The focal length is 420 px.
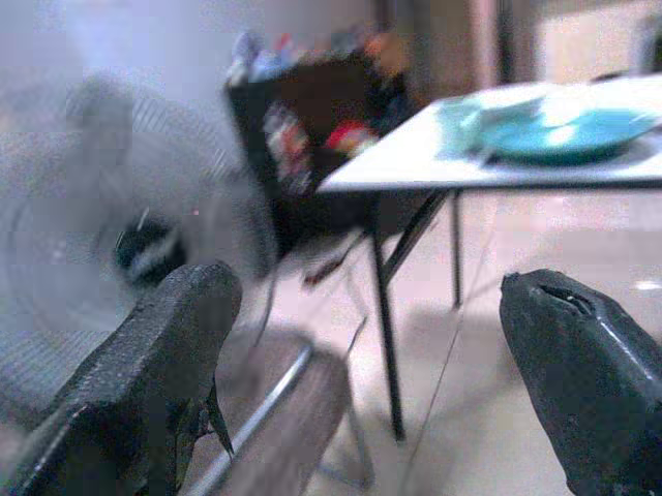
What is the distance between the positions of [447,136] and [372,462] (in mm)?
735

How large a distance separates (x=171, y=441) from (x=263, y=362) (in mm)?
712

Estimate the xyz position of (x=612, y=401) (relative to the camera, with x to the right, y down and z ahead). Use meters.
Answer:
(0.043, 0.024, 0.065)

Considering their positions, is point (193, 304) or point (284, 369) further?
point (284, 369)

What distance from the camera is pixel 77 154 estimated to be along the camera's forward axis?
48.1 centimetres

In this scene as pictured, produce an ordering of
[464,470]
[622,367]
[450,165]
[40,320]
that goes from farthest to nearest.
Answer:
1. [464,470]
2. [450,165]
3. [40,320]
4. [622,367]

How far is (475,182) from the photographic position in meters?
0.58

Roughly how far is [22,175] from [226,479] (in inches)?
17.93

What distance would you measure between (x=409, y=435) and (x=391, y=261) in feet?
1.48

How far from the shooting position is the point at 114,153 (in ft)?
1.67

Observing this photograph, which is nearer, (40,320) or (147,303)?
(147,303)

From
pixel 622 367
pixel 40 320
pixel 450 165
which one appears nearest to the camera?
pixel 622 367

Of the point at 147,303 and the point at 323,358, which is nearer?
the point at 147,303

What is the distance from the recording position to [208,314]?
8.2 centimetres

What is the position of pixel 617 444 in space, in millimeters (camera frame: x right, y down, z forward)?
(43, 30, 64)

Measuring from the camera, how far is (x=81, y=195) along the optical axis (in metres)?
0.48

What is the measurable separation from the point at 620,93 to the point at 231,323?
1.04 meters

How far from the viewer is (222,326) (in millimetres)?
90

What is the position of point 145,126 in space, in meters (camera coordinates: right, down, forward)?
(-0.248, -0.161, 0.548)

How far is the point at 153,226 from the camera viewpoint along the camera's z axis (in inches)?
20.56

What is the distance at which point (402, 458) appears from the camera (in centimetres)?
95.7

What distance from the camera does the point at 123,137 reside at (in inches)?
20.50

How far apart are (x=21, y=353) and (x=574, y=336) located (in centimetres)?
51.3
